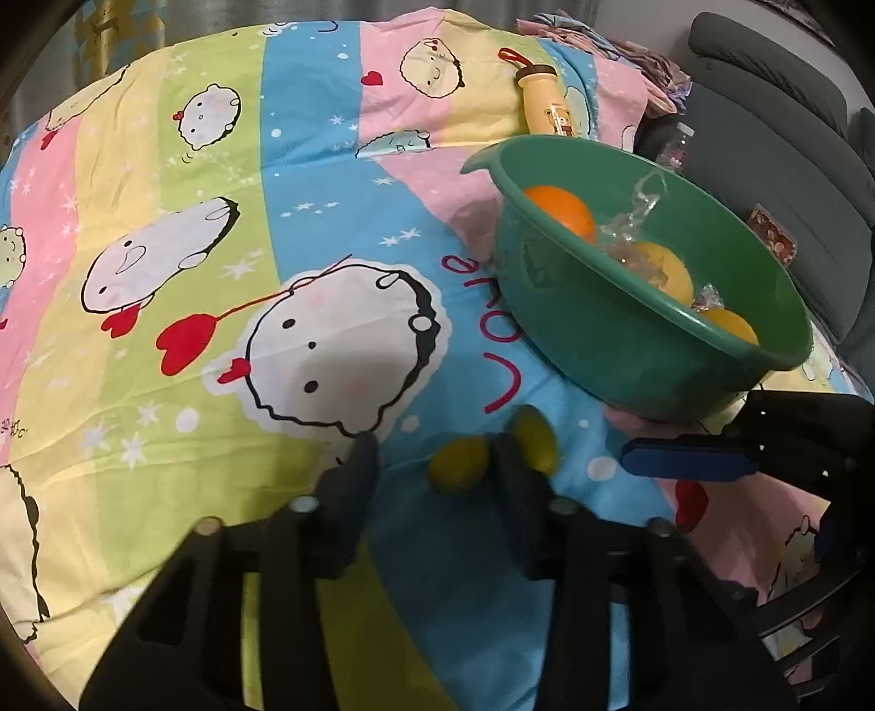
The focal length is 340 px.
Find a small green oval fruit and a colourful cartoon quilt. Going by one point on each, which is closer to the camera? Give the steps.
Small green oval fruit: at (457, 467), depth ≈ 10.5 cm
Colourful cartoon quilt: at (247, 243), depth ≈ 20.0 cm
Comparison: 10.5 < 20.0
Closer: small green oval fruit
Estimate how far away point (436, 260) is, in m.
0.20
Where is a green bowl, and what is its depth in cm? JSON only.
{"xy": [642, 351], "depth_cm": 10.5}
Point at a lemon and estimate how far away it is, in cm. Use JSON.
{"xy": [678, 285], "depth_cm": 13.4}
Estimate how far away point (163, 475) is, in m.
0.10
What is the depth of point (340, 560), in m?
0.06
